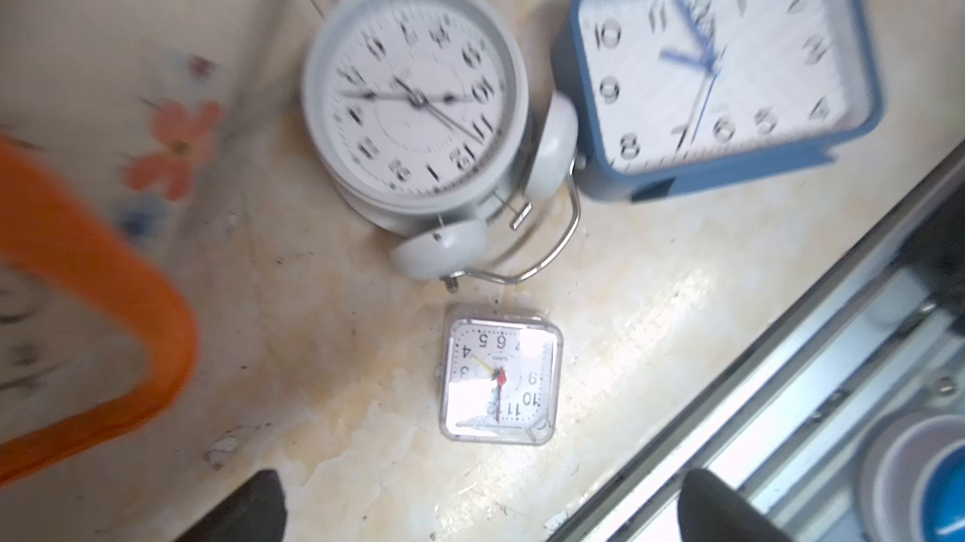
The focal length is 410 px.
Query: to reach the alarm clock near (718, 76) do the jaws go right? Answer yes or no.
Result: Yes
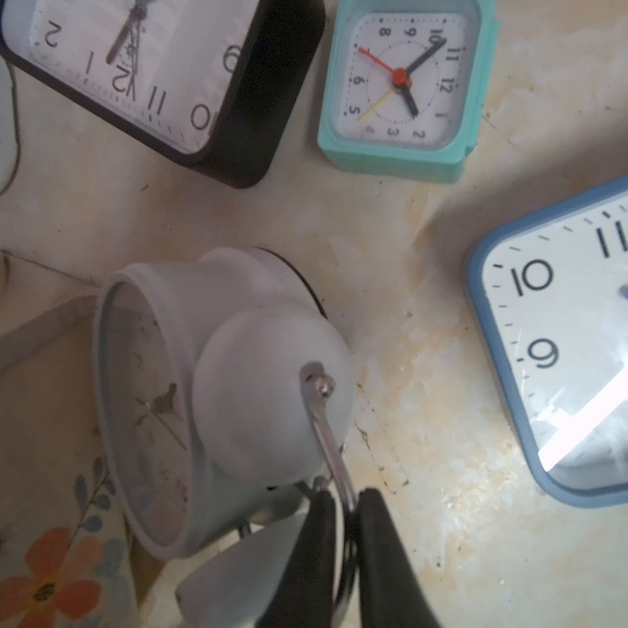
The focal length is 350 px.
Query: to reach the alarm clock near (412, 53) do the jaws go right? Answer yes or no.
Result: Yes
